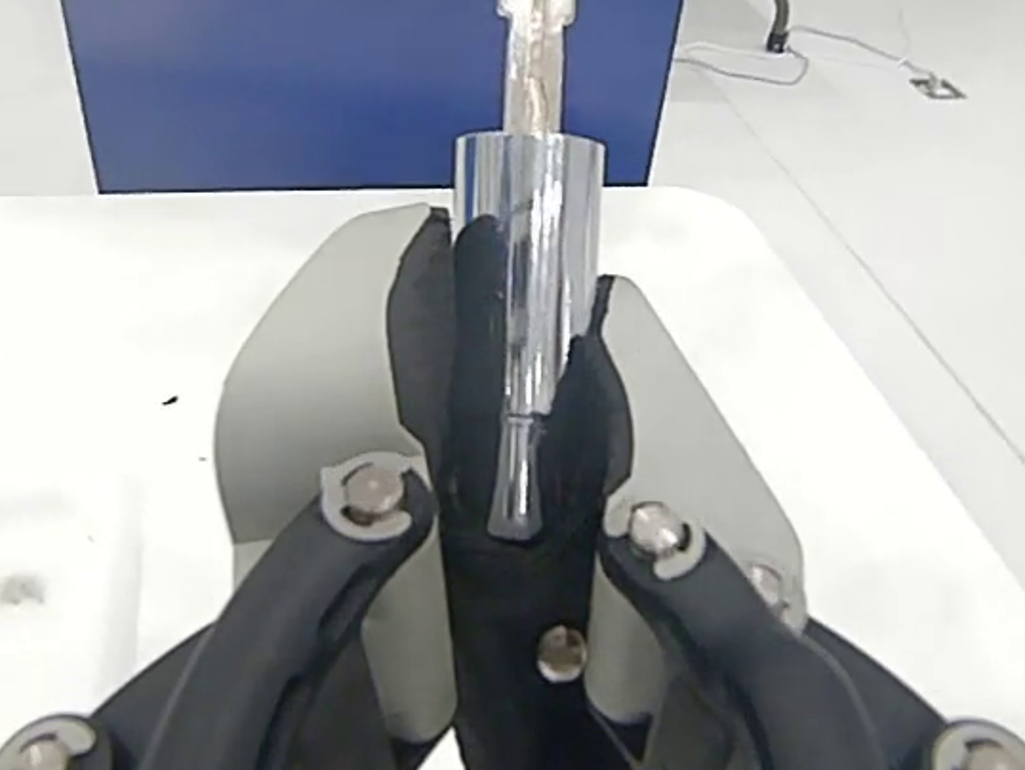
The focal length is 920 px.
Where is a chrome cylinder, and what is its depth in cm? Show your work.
Pixel: (542, 185)
Edges: (512, 538), (531, 135)
Apparent size = sqrt((531 - 512)**2 + (538 - 135)**2) = 403 px
Physical size ~ 4.9 cm
Depth = focal length * physical size / apparent size = 920 * 4.9 / 403 = 11.2 cm
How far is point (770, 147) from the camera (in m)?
2.177
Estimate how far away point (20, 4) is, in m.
2.275
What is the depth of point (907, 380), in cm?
152.5
